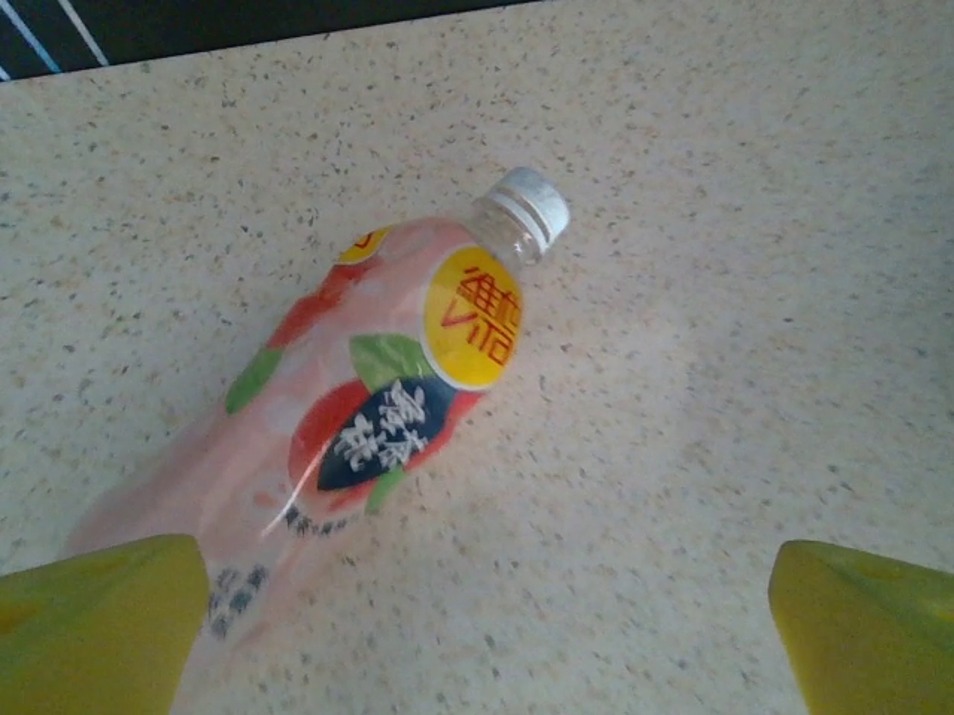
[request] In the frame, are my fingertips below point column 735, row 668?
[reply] no
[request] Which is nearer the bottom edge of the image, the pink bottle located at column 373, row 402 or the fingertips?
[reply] the fingertips
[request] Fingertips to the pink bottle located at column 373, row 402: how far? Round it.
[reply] approximately 9 centimeters
